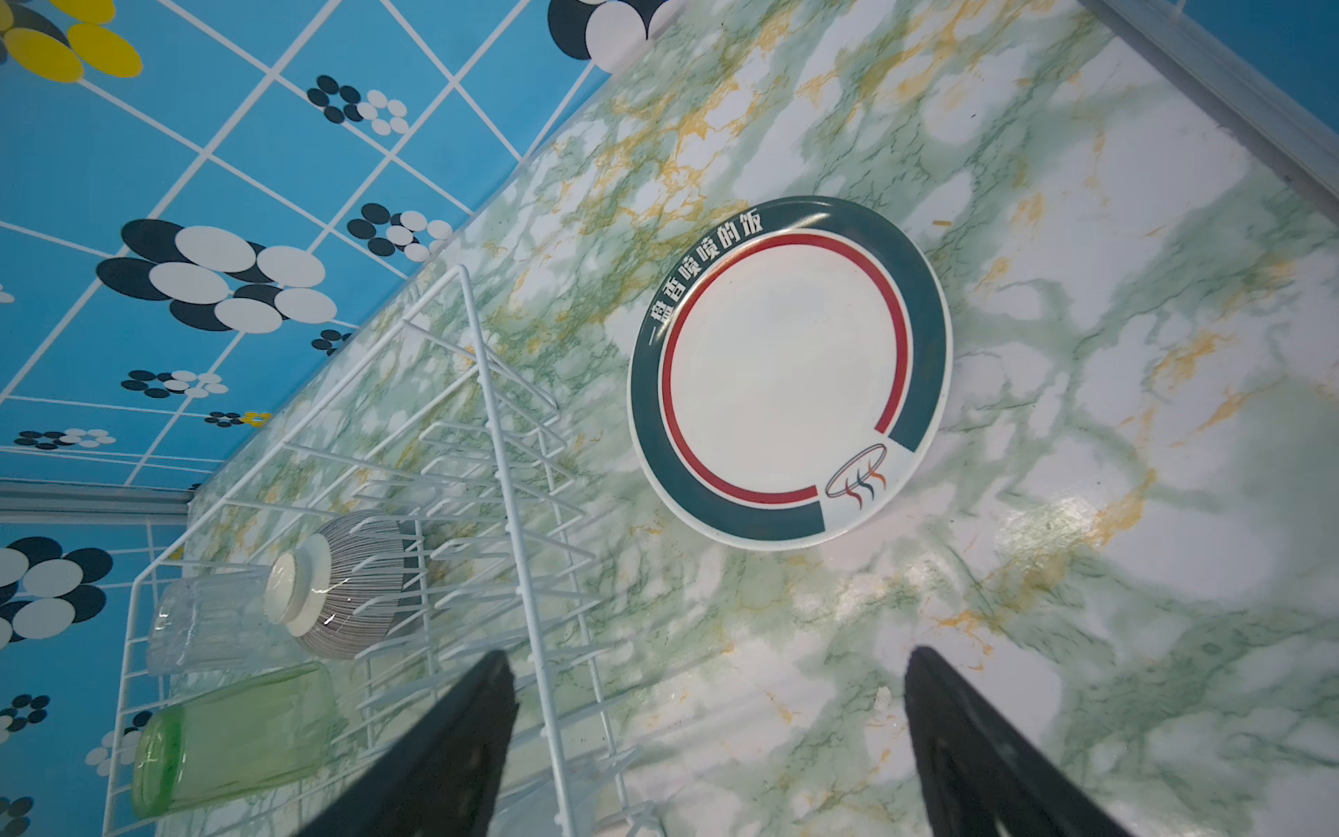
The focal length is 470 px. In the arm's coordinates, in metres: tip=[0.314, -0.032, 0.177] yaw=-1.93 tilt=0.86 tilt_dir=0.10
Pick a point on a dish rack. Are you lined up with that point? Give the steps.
Dish rack: pixel (462, 472)
Where the gripper would land if lowered vertically: (854, 599)
Error right in the image: about -0.328 m
Error up in the image: about 0.084 m
Image right, in the arm's axes = (cos(yaw), sin(yaw)) = (cos(-1.93), sin(-1.93)) = (-0.352, -0.936)
Image up, in the arm's axes = (-sin(yaw), cos(yaw)) = (0.936, -0.352)
Move = error right * image right + error up * image up = -0.328 * (-0.352, -0.936) + 0.084 * (0.936, -0.352) = (0.194, 0.277) m
Target = tip + move = (0.314, -0.032) + (0.194, 0.277) = (0.508, 0.245) m
Distance to move = sqrt(0.194^2 + 0.277^2) = 0.338 m
Lined up (within 0.02 m)? 0.338 >= 0.02, so no
